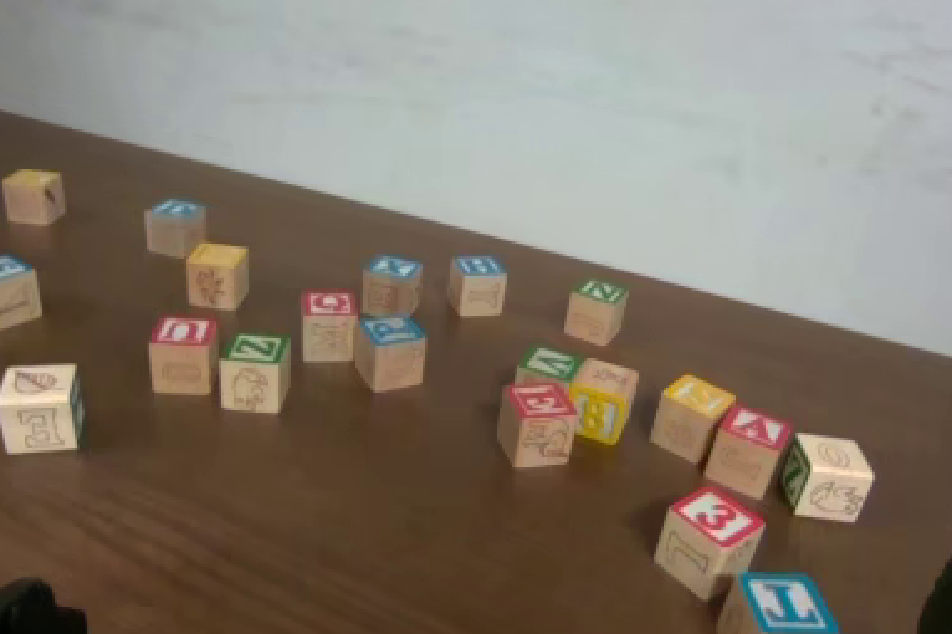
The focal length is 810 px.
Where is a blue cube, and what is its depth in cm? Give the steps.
Position in the image: (774, 627)
Opposite edges: (719, 631), (838, 631)
Size in the image = 838 - 719 = 119 px
Physical size: about 4.3 cm
Depth = focal length * physical size / size in the image = 810 * 4.3 / 119 = 29.3 cm
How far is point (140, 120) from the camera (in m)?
0.758
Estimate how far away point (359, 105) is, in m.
0.664
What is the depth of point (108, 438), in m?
0.388
